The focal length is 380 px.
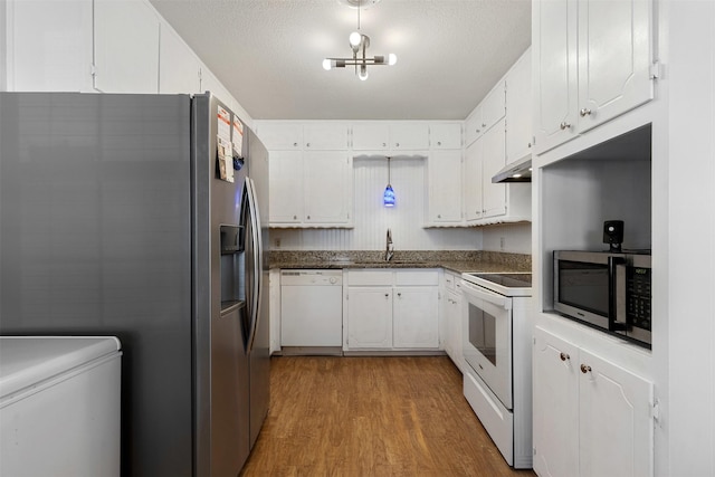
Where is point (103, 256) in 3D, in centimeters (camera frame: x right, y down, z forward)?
(-95, 7, 141)

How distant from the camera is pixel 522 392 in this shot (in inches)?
77.0

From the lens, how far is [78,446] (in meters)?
1.12

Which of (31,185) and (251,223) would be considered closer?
(31,185)

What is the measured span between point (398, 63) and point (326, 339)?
2622 millimetres

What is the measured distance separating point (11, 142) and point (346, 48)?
6.47 ft

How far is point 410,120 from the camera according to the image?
414 centimetres

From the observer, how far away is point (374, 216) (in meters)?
4.51

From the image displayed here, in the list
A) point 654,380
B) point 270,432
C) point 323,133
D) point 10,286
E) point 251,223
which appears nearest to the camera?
point 654,380

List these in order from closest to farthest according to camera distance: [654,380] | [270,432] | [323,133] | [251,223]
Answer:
[654,380] < [251,223] < [270,432] < [323,133]

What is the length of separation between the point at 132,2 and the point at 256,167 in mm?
1037

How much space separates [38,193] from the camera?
1385 mm

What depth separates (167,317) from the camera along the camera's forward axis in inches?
55.9

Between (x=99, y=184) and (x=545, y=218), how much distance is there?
5.97 feet

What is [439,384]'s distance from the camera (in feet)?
10.1

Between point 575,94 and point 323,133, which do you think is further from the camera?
point 323,133

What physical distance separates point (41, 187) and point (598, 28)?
79.8 inches

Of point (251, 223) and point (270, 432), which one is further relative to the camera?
point (270, 432)

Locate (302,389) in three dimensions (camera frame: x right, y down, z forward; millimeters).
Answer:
(-439, 1198, 2988)

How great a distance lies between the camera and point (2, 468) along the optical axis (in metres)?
0.87

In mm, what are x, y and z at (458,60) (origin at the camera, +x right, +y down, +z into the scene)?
(743, -1306, 2766)

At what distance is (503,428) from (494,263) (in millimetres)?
2201

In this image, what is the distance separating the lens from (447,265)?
12.3 ft
